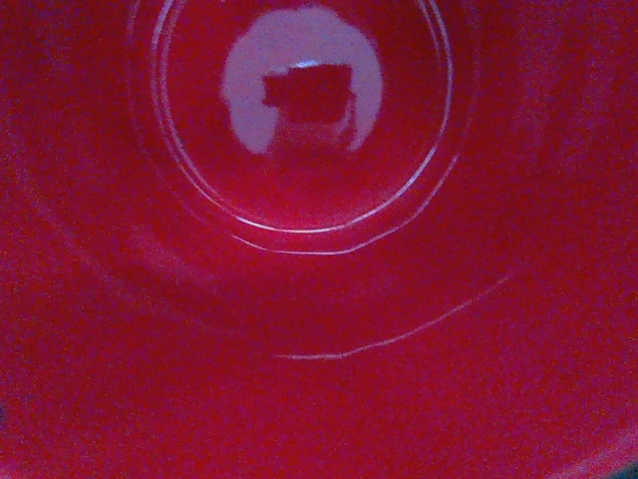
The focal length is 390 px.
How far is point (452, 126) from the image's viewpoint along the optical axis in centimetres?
7.6

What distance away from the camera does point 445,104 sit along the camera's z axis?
0.08 meters

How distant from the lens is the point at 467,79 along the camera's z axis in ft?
0.24
